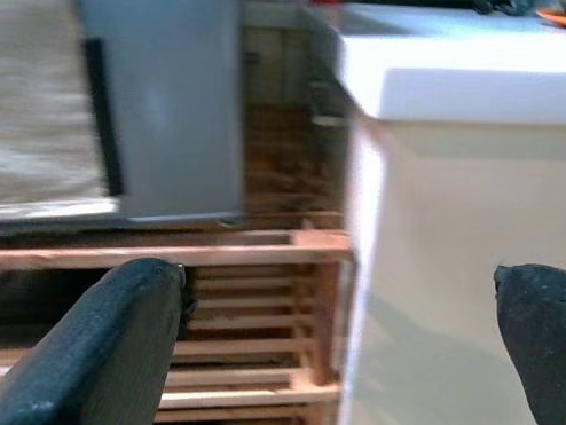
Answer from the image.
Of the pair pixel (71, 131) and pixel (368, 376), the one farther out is pixel (368, 376).
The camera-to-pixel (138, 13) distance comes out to 332 mm.
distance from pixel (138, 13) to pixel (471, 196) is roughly 282 mm
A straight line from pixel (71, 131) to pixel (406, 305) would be 317 mm long.
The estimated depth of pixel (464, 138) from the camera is 333 mm.
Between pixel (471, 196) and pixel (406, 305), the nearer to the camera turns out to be pixel (471, 196).
